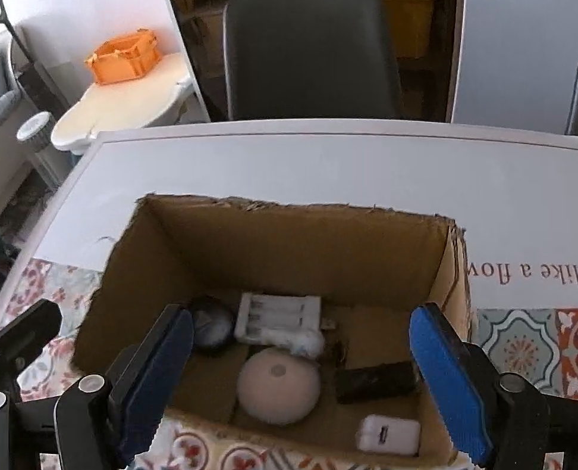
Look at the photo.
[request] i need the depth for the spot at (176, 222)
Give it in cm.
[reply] 28.2
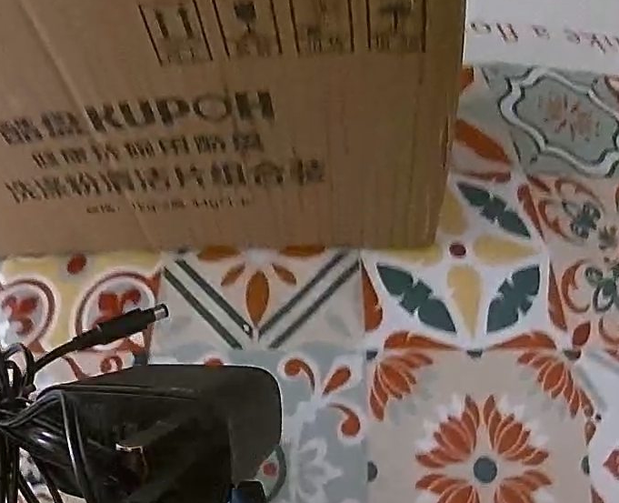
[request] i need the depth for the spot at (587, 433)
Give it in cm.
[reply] 19.7
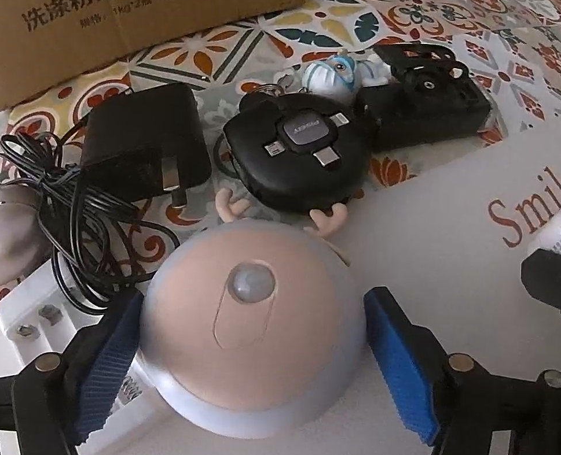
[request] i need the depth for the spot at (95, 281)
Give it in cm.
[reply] 11.1
